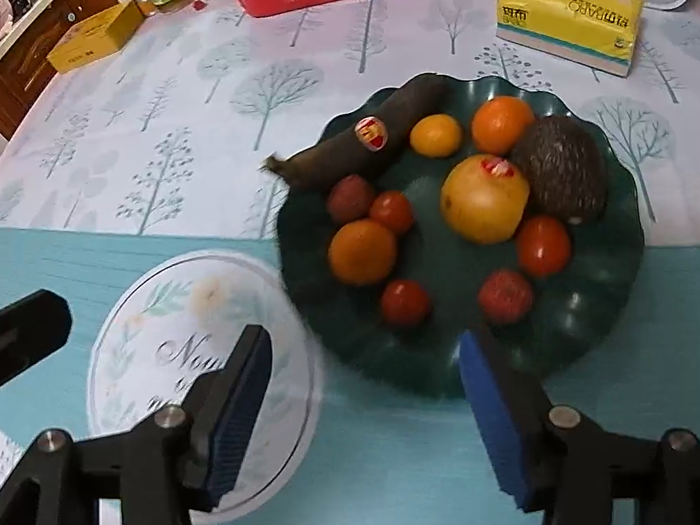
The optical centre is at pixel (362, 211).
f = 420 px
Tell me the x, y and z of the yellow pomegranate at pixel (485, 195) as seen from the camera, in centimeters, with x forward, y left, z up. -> (22.5, -6.5, 1.5)
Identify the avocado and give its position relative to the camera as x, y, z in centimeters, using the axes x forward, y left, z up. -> (22.8, -11.5, 3.5)
